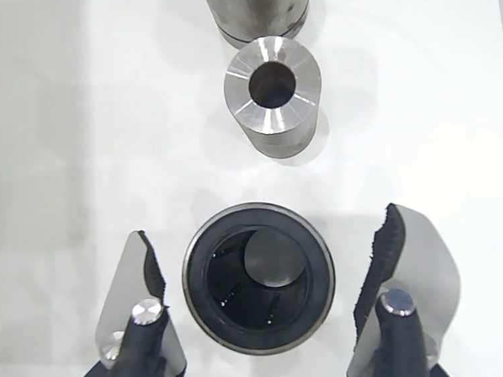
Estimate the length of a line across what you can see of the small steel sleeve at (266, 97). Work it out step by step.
Actual span ≈ 3.6 cm
Endpoints: (224, 97), (319, 97)
Span in pixels = 319 − 224 = 95 px
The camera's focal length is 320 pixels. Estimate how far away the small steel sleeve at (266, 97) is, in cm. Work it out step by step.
Distance from the camera = focal length × actual span / span in pixels = 320 × 3.6 / 95 = 12.1 cm
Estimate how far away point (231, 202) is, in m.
0.173
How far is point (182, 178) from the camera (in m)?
0.176
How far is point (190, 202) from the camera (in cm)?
17.6
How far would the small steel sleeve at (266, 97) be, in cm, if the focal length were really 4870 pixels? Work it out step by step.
Distance from the camera = focal length × actual span / span in pixels = 4870 × 3.6 / 95 = 184.5 cm
